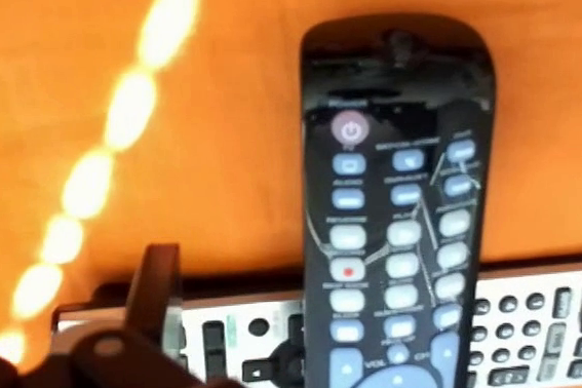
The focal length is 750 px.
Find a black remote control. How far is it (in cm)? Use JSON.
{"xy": [397, 75], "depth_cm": 17.6}
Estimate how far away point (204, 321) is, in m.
0.226
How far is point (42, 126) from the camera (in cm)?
21.4
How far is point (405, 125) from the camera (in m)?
0.175
